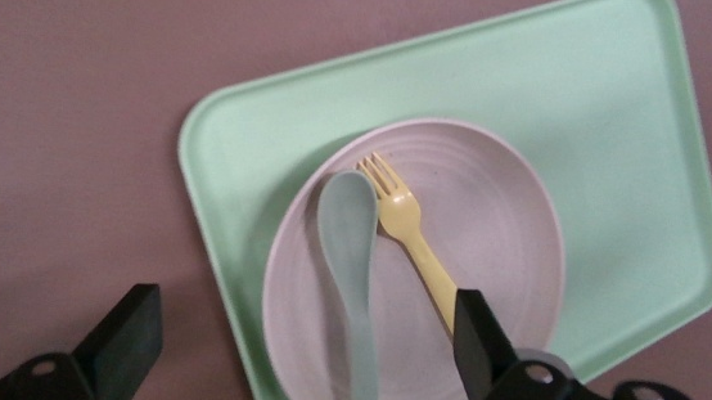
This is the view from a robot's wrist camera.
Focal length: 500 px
**How much should the hand move in the plane at right angles to the fingers to point right at the fork at (400, 211)?
[A] right 0.044 m / up 0.005 m
[B] left 0.044 m / up 0.005 m**
[A]

**in gripper frame, up/down to the light-green tray at (580, 80)?
[A] up 0.079 m
[B] down 0.079 m**
[A]

**Checking: how far is the plate at (487, 215) from my camera right now?
[A] 0.309 m
[B] 0.064 m
[C] 0.141 m
[D] 0.675 m**
[A]

